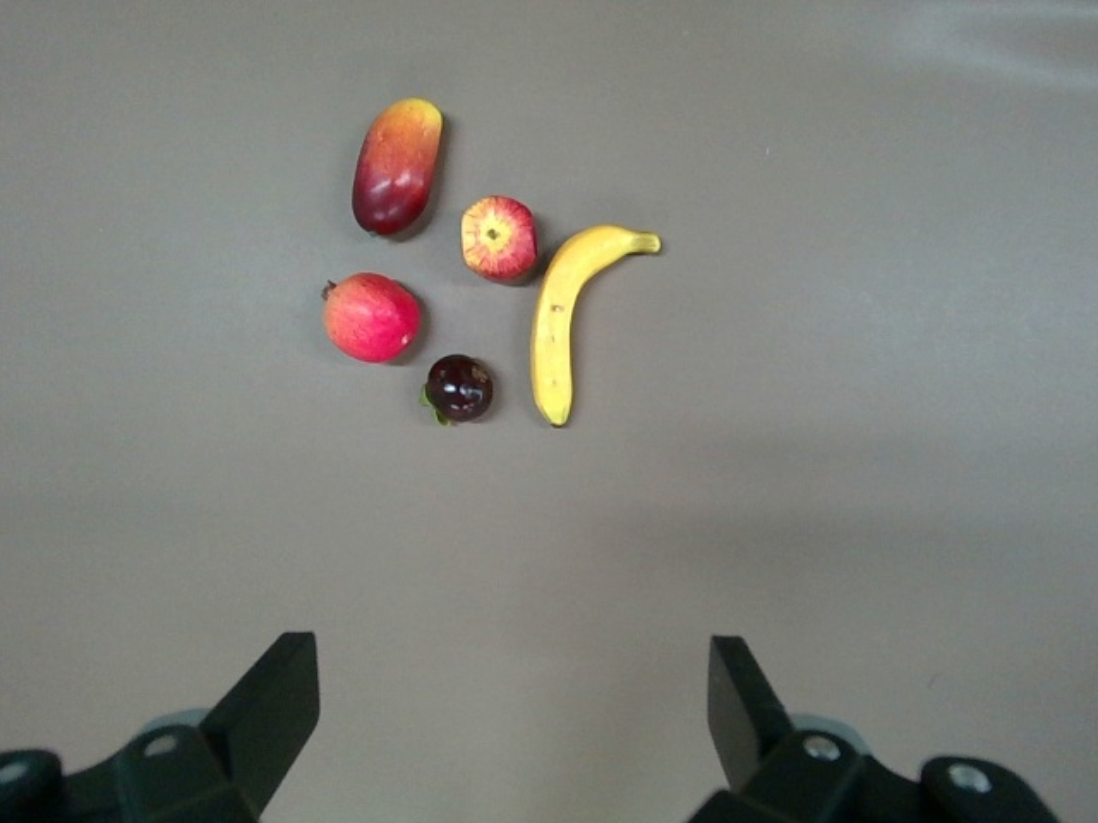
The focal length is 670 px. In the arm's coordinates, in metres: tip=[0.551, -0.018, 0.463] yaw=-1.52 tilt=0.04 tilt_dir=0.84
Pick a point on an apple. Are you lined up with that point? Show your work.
Apple: pixel (500, 237)
Spot straight below the gripper: (560, 456)
Gap right in the image ≈ -0.045 m
Gap up in the image ≈ 0.193 m
Image right, in the arm's axes = (cos(yaw), sin(yaw)) = (cos(-1.52), sin(-1.52)) = (0.051, -0.999)
Image up, in the arm's axes = (-sin(yaw), cos(yaw)) = (0.999, 0.051)
Move = gap right × image right + gap up × image up = -0.045 × (0.051, -0.999) + 0.193 × (0.999, 0.051) = (0.191, 0.055) m
New position = tip + move = (0.551, -0.018) + (0.191, 0.055) = (0.742, 0.037) m
Distance to move = √(0.191² + 0.055²) = 0.199 m
Lined up (within 0.02 m)? 0.199 ≥ 0.02, so no
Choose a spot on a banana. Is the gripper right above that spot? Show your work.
Banana: pixel (561, 314)
Spot straight below the gripper: (560, 456)
Gap right in the image ≈ 0.005 m
Gap up in the image ≈ 0.130 m
Image right, in the arm's axes = (cos(yaw), sin(yaw)) = (cos(-1.52), sin(-1.52)) = (0.051, -0.999)
Image up, in the arm's axes = (-sin(yaw), cos(yaw)) = (0.999, 0.051)
Move = gap right × image right + gap up × image up = 0.005 × (0.051, -0.999) + 0.130 × (0.999, 0.051) = (0.130, 0.002) m
New position = tip + move = (0.551, -0.018) + (0.130, 0.002) = (0.681, -0.016) m
Distance to move = √(0.130² + 0.002²) = 0.130 m
Lined up (within 0.02 m)? 0.130 ≥ 0.02, so no
